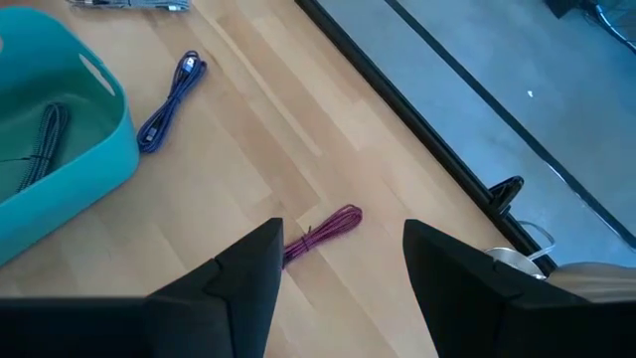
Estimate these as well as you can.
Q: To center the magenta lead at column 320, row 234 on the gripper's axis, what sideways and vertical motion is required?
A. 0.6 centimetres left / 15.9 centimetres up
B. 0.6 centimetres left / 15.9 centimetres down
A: B.
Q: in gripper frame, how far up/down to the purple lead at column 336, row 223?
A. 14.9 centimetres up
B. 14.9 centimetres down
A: B.
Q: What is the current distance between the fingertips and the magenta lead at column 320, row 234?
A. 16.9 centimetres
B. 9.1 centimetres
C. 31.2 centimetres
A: C.
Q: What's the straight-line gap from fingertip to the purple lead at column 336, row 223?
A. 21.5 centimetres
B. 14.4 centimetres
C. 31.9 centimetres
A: C.
